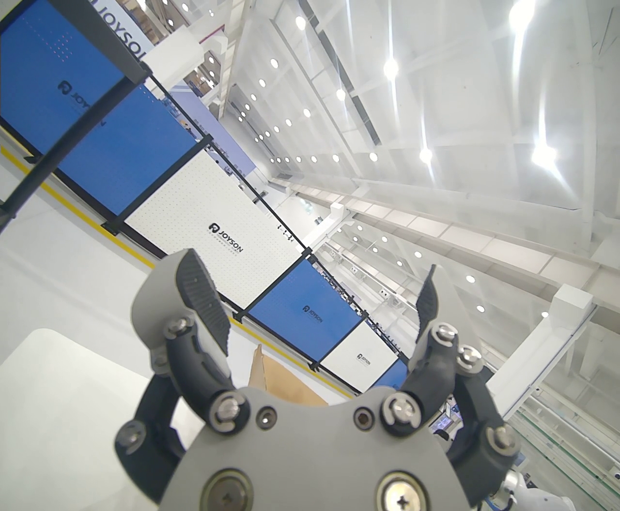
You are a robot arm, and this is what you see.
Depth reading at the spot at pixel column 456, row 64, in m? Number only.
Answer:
5.42
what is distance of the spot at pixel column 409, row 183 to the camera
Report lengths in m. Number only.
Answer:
9.79
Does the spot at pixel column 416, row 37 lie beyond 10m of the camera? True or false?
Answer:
False
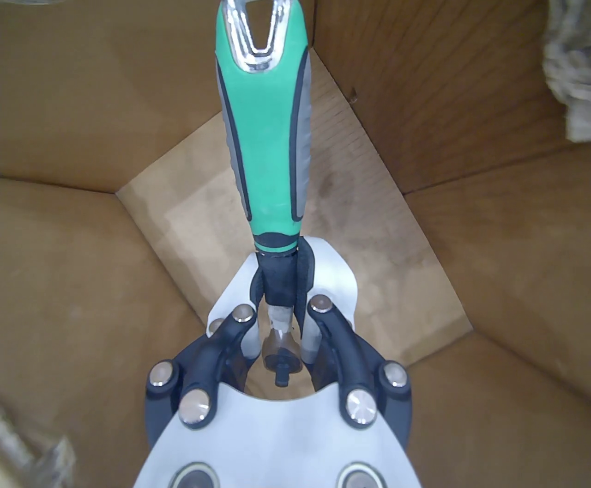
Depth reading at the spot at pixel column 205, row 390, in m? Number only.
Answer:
0.06
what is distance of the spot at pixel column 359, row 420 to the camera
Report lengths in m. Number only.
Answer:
0.06
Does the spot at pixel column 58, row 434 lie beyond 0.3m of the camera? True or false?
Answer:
False
